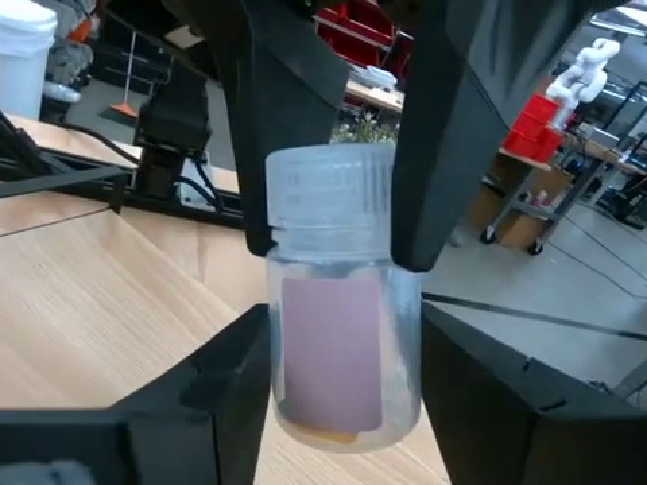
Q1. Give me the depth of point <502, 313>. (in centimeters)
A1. 261.4 cm

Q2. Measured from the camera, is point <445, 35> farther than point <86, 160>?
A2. nope

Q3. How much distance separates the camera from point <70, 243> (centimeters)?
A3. 25.3 cm

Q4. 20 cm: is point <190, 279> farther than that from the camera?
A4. yep

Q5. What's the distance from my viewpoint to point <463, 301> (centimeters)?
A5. 254.6 cm

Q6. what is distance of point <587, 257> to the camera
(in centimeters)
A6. 418.4 cm

